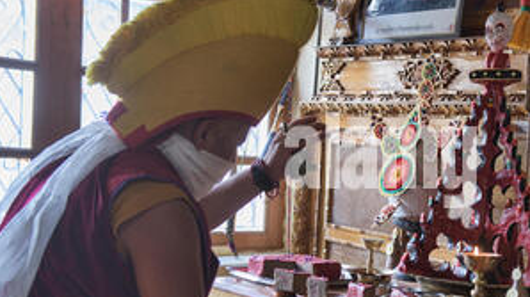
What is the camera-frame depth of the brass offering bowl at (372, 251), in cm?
344.7
